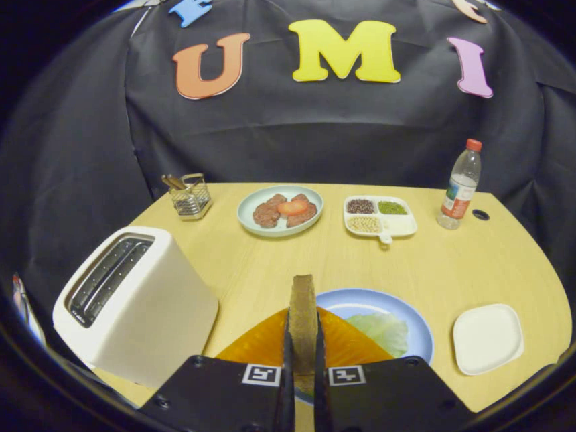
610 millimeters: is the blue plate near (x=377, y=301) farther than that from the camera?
No
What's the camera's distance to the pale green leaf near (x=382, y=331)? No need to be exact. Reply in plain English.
Close to 214 millimeters.
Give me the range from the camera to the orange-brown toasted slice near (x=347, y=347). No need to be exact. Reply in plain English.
84 millimeters.
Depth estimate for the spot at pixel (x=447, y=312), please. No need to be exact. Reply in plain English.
I'd estimate 230 millimeters.
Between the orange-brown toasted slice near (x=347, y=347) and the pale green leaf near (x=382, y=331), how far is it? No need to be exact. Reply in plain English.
About 180 millimeters apart.
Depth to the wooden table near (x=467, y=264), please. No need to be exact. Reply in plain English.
It's about 305 millimeters away.
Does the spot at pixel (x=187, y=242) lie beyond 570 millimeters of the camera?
No
